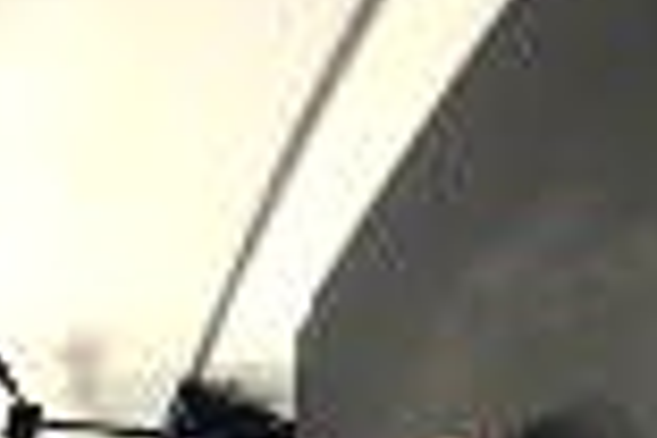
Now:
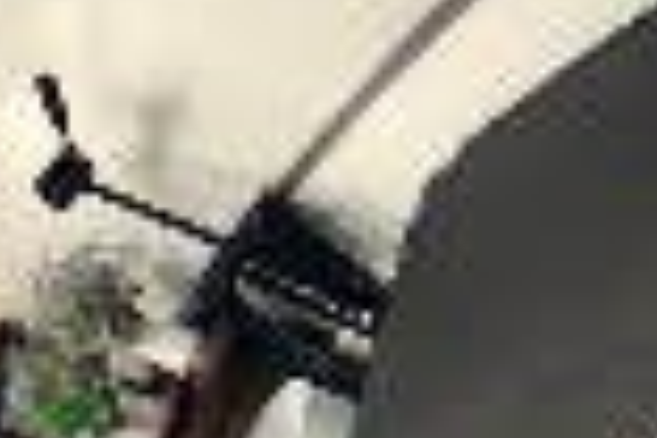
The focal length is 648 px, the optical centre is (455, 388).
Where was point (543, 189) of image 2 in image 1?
[369, 316]
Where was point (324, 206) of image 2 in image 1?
[233, 372]
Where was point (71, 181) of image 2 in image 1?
[28, 424]
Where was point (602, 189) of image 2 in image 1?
[400, 305]
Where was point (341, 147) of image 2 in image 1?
[233, 315]
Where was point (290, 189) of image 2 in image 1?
[202, 369]
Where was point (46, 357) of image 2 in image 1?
out of view
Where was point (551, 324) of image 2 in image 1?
[395, 405]
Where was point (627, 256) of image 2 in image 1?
[422, 345]
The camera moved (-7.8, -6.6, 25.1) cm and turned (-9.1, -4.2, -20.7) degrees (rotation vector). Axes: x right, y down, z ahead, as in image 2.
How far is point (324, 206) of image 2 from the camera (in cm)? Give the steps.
Match in image 1: (233, 372)
Lens distortion: small
With the camera's turn undone = (233, 372) rotated by (9.1, 4.2, 20.7) degrees = (317, 201)
Disparity in x = 317 − 324 = -7 px, too small to triangulate
Depth ≈ 110.6 cm
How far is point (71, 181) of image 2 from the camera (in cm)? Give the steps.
Match in image 1: (28, 424)
Lens distortion: too large to triangulate
Depth ≈ 96.0 cm
